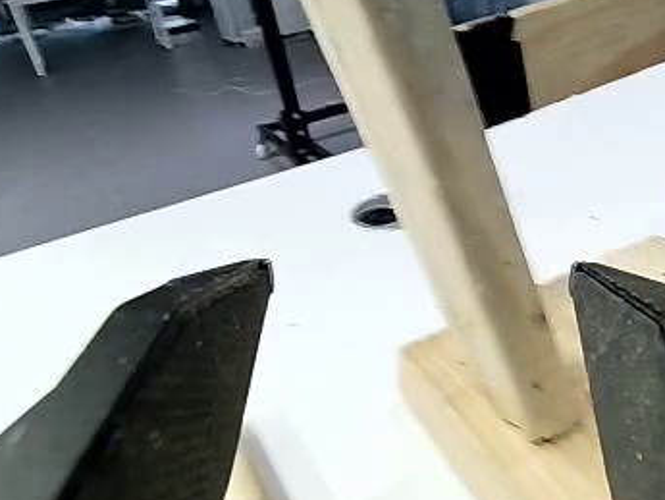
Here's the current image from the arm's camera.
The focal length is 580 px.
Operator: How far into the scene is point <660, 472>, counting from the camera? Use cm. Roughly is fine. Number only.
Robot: 6
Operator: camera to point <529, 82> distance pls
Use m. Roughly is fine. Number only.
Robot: 0.14
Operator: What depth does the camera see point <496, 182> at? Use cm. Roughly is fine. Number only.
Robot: 13
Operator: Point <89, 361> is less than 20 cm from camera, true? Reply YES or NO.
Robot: YES
